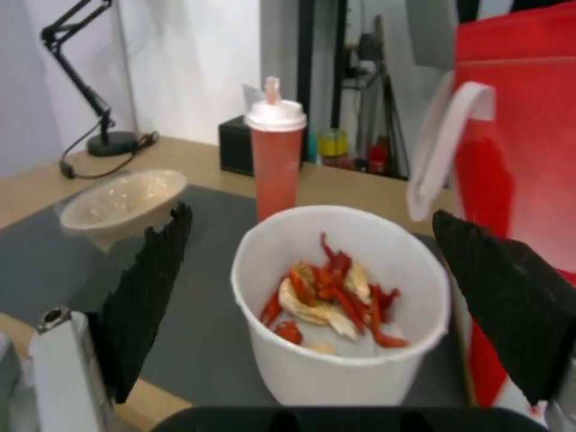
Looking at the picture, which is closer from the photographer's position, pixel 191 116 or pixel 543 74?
pixel 543 74

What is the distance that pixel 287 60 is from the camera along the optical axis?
0.984 m

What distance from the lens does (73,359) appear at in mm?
60

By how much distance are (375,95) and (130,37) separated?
2046 millimetres

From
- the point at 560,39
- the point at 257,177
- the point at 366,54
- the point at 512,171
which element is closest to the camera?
the point at 560,39

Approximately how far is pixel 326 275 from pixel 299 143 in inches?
5.94

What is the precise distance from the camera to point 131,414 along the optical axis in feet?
0.996

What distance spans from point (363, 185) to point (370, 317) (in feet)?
1.348

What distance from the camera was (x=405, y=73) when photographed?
2.629 metres

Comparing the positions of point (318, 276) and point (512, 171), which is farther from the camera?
point (318, 276)

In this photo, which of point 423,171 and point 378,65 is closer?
point 423,171

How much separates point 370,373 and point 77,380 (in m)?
0.224

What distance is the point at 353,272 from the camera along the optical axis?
419mm

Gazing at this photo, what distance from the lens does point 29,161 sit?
1.130 meters

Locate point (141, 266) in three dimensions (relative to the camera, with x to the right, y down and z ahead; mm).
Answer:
(-44, 11, 86)

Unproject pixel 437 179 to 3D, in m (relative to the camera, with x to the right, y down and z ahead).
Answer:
(0.141, -0.025, 0.276)

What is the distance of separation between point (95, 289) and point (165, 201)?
0.433 m

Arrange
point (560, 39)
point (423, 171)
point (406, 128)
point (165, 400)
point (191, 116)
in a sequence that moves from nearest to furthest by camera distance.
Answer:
point (560, 39) → point (165, 400) → point (423, 171) → point (191, 116) → point (406, 128)

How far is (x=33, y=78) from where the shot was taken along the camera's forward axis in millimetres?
1112

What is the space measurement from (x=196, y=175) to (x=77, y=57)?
68.4 centimetres

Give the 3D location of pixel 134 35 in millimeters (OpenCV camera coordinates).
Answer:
(-526, -459, 987)

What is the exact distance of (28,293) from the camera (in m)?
0.425

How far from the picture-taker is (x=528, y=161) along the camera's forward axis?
220 mm
